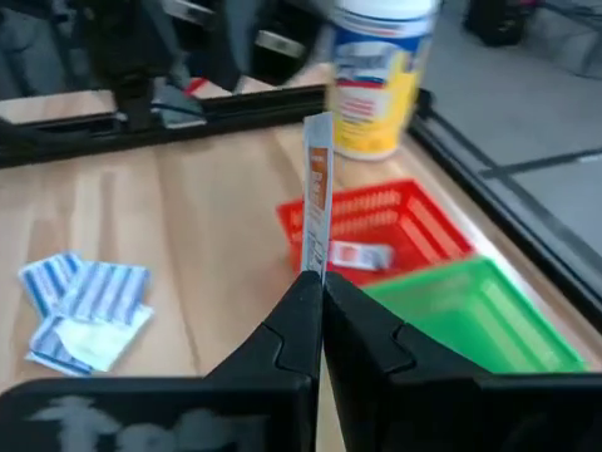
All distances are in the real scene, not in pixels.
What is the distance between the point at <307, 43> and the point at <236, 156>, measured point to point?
29.2 cm

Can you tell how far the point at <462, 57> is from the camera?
292.9 cm

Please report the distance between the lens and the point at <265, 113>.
58.8 cm

